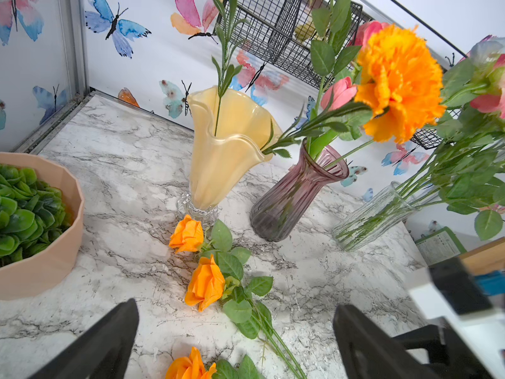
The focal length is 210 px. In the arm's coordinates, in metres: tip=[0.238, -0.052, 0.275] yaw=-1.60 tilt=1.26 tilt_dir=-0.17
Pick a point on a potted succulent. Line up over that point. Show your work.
Potted succulent: at (27, 263)
Spot straight below the gripper: (150, 376)
Error right in the image ≈ -0.145 m
Error up in the image ≈ 0.065 m
Image right, in the arm's axes = (cos(yaw), sin(yaw)) = (cos(-1.60), sin(-1.60)) = (-0.029, -1.000)
Image up, in the arm's axes = (-sin(yaw), cos(yaw)) = (1.000, -0.029)
Move = error right × image right + error up × image up = -0.145 × (-0.029, -1.000) + 0.065 × (1.000, -0.029) = (0.069, 0.143) m
Target = tip + move = (0.238, -0.052) + (0.069, 0.143) = (0.307, 0.091) m
Distance to move = √(0.069² + 0.143²) = 0.159 m
Already lined up (within 0.02 m)? 0.159 ≥ 0.02, so no
